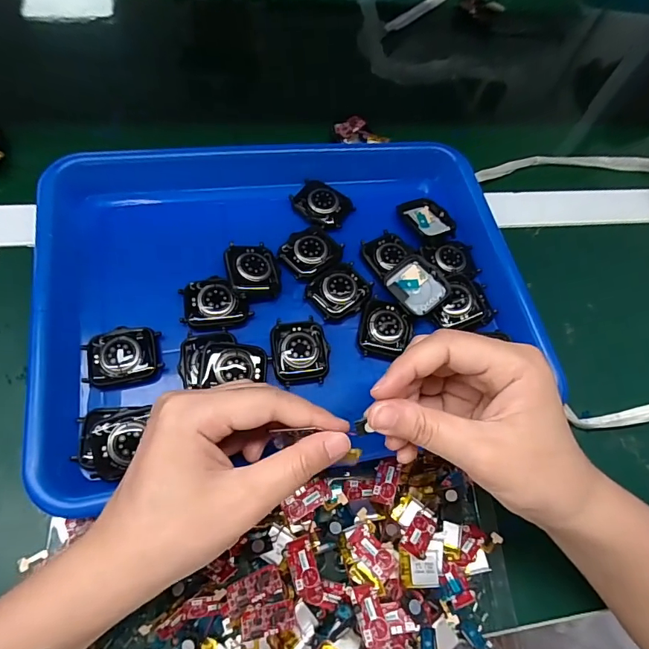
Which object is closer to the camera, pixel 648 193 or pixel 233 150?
pixel 233 150

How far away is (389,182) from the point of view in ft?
1.279

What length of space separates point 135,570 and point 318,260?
0.720 feet

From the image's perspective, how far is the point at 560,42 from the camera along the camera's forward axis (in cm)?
77.9

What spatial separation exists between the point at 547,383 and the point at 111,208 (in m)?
0.312

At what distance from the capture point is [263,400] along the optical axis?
198 millimetres

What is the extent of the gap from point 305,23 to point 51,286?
3.654 feet

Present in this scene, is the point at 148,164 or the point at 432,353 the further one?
the point at 148,164

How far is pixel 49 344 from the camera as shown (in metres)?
0.264

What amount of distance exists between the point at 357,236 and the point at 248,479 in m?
0.213

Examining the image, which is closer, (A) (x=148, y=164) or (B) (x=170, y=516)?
(B) (x=170, y=516)

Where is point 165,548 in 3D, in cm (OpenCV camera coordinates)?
(-6.4, 9.0, 17.5)

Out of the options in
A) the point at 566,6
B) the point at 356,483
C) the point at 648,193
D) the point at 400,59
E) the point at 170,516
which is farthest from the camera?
the point at 400,59

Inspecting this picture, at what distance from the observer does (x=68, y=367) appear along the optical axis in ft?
0.881

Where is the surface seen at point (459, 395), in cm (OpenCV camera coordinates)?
(7.4, 3.9, 23.9)

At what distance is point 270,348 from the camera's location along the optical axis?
11.61 inches

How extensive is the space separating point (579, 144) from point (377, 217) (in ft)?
2.523

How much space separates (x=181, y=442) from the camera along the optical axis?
18.4 centimetres

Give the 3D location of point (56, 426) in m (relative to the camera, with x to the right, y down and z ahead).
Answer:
(-0.153, 0.058, 0.250)

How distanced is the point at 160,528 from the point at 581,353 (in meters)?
0.330

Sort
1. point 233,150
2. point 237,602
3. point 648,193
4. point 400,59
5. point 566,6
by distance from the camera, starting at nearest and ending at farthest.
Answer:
point 237,602
point 233,150
point 648,193
point 566,6
point 400,59

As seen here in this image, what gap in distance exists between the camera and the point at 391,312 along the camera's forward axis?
0.312m

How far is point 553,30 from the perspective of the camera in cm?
74.8
